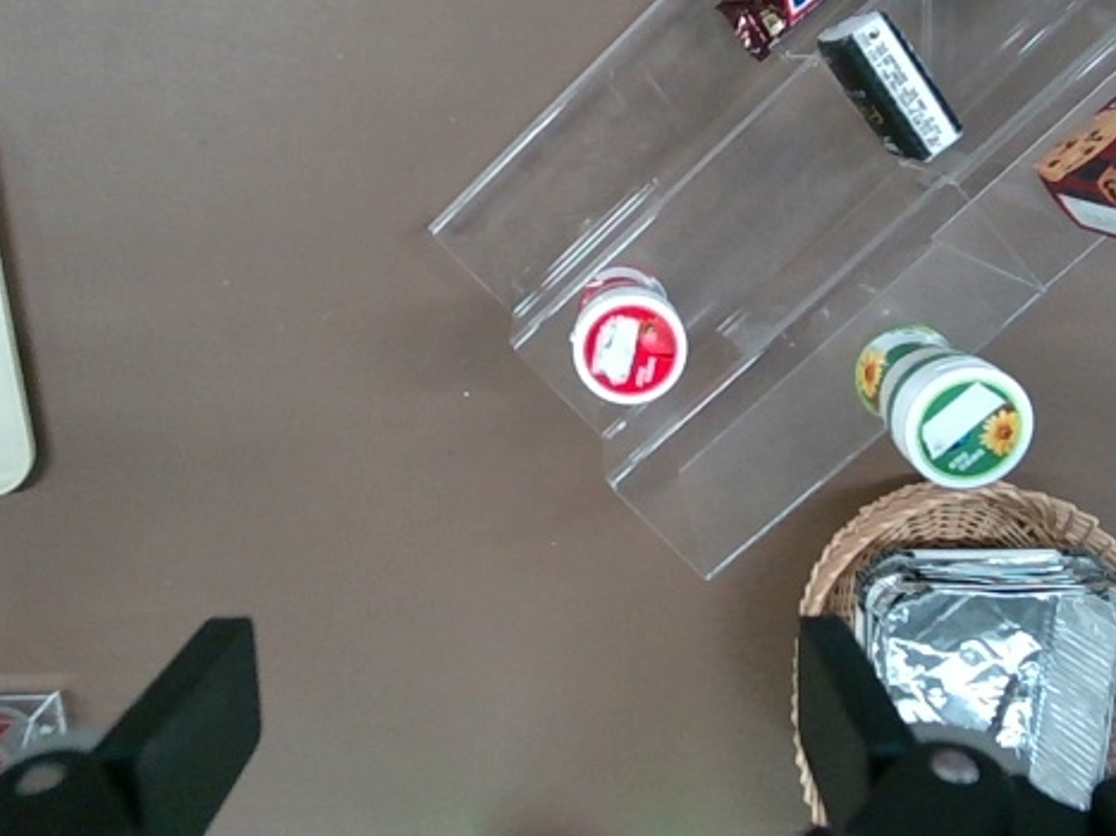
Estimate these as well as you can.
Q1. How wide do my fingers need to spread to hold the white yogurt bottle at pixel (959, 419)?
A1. 4.8 cm

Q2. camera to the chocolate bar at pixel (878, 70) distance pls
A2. 40.1 cm

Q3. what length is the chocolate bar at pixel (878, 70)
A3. 7.0 cm

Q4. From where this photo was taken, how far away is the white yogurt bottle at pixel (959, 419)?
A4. 37.1 cm

